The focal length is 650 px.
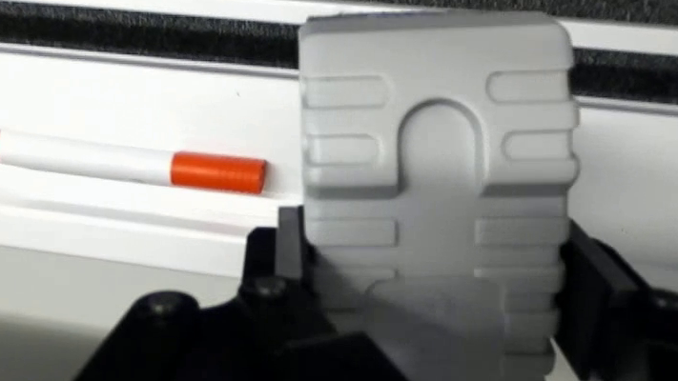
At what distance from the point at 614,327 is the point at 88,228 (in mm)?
241

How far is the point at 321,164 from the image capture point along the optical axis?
0.483ft

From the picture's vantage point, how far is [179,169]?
294 mm

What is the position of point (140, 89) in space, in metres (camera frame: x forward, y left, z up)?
(0.294, 0.091, 0.047)

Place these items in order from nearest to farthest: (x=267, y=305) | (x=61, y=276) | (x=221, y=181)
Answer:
(x=267, y=305) < (x=221, y=181) < (x=61, y=276)

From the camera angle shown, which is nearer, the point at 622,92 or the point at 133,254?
the point at 133,254

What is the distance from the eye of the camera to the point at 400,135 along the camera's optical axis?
15.1 centimetres

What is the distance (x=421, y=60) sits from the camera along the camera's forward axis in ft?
0.489

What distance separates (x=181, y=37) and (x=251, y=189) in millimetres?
735

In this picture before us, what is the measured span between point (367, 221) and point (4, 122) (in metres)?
0.233

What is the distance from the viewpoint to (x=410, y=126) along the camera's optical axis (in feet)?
0.496

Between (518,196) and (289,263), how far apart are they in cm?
5.5

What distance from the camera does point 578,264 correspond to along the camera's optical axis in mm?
161

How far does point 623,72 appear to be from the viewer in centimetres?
95.2

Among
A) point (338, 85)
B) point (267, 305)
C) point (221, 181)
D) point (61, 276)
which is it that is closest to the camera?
point (267, 305)

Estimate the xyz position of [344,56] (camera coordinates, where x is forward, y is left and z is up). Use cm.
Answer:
(14.8, -0.1, 3.0)

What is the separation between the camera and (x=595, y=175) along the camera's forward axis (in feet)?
0.968

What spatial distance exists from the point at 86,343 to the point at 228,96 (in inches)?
17.55

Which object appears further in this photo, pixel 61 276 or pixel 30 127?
pixel 61 276

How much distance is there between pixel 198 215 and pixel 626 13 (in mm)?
783

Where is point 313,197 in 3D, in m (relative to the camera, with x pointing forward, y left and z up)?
(0.152, 0.006, -0.002)

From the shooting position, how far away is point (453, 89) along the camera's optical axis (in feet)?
0.490

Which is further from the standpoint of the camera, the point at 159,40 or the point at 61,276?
the point at 159,40
